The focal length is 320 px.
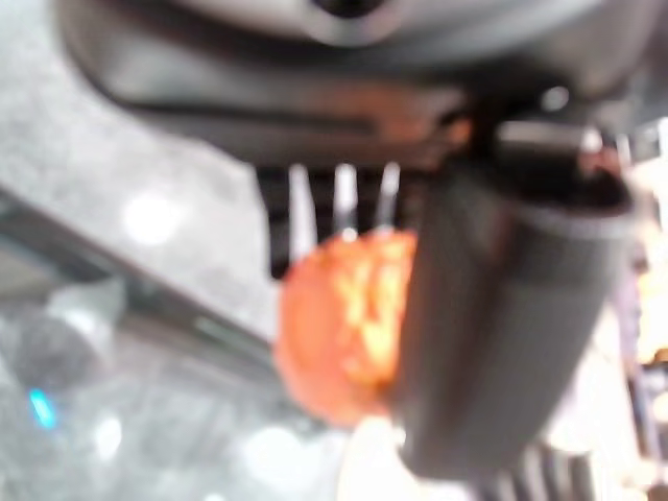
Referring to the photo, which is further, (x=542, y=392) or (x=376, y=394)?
(x=376, y=394)

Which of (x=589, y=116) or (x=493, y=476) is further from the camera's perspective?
(x=493, y=476)

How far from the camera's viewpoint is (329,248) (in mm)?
132

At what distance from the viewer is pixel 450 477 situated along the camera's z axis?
3.22 inches

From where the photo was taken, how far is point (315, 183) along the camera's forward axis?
0.411ft

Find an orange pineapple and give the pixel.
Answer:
[349,312]

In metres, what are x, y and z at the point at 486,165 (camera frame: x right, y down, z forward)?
(0.022, -0.015, 0.050)

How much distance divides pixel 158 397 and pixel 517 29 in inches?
12.02

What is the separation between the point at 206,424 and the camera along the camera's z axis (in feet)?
0.88

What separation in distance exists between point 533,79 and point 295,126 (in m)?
0.04

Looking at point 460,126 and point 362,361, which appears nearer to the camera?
point 460,126

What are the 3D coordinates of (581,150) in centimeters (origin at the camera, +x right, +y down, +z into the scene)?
(3.4, -1.6, 4.7)

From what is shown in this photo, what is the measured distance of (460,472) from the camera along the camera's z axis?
7.9 cm

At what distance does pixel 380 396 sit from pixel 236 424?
22.7 centimetres

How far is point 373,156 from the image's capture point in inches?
2.74

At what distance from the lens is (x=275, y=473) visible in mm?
303

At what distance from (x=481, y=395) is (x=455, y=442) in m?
0.02

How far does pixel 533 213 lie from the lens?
0.04 meters
